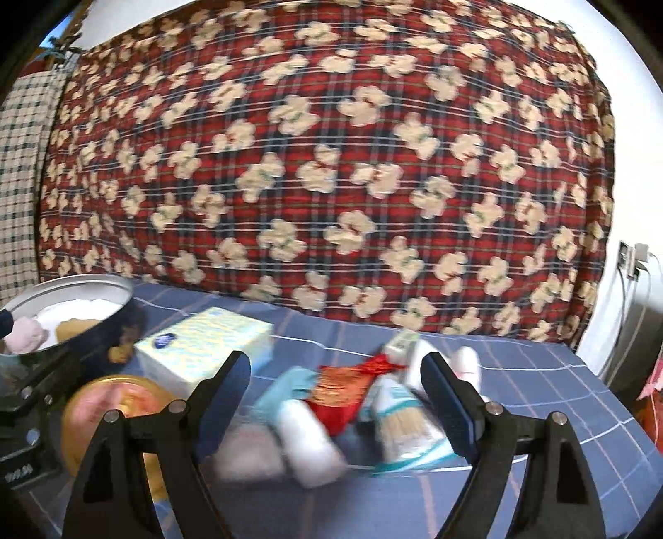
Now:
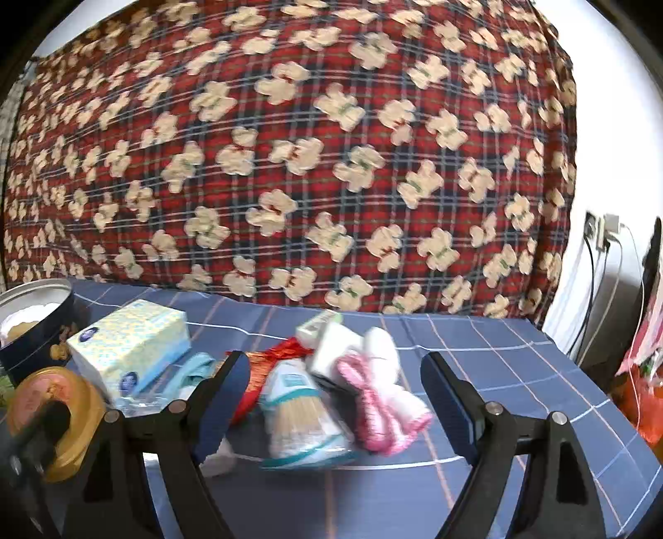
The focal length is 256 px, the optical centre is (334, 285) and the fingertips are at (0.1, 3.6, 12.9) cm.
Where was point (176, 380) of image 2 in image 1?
[272, 393]
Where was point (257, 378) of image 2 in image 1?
[358, 391]
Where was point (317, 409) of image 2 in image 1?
[423, 418]
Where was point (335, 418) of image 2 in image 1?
[438, 426]
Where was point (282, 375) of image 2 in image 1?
[387, 388]
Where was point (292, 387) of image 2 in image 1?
[398, 398]
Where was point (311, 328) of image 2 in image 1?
[398, 346]
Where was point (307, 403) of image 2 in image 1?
[413, 413]
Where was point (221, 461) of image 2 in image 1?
[334, 471]
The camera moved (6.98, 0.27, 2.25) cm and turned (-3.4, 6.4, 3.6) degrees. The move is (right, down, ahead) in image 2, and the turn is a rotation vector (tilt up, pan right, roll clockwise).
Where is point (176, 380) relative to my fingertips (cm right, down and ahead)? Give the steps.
Same point in image 1: (272, 393)
Lens distortion: too large to triangulate
Depth by eye ≈ 18.1 cm
Right of the camera ≈ -13.8 cm
Down from the camera ≈ 8.3 cm
From the fingertips = (right, down, depth) − fingertips = (-13.8, 8.3, 18.1) − (0.1, 3.6, 12.9) = (-13.9, 4.7, 5.2) cm
Is that point where the fingertips would close? no
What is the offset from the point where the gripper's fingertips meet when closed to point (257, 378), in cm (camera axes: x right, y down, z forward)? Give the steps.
Same point in image 1: (358, 391)
Lens distortion: too large to triangulate
Depth by eye ≈ 20.8 cm
Right of the camera ≈ -6.8 cm
Down from the camera ≈ 8.2 cm
From the fingertips = (right, down, depth) − fingertips = (-6.8, 8.2, 20.8) − (0.1, 3.6, 12.9) = (-6.9, 4.6, 7.9) cm
Is that point where the fingertips would close? no
